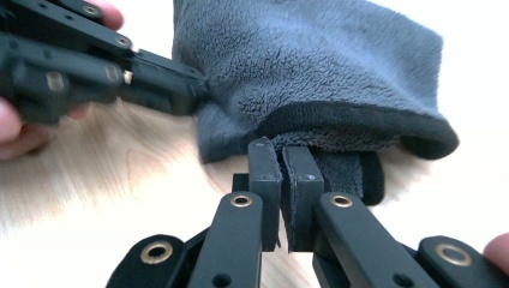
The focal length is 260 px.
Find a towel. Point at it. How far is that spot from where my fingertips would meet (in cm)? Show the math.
Where the fingertips would meet: at (274, 159), depth ≈ 11.2 cm
Towel: at (321, 69), depth ≈ 10.8 cm
Forward = object depth - fingertip depth = 10.8 - 11.2 = -0.4 cm
Right of the fingertips ≈ 1.9 cm
Down from the fingertips ≈ -3.8 cm
Straight-line distance = sqrt(forward^2 + right^2 + down^2) = sqrt((-0.4)^2 + 1.9^2 + (-3.8)^2) = 4.3 cm
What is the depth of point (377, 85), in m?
0.102
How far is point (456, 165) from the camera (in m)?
0.127
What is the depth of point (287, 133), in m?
0.102
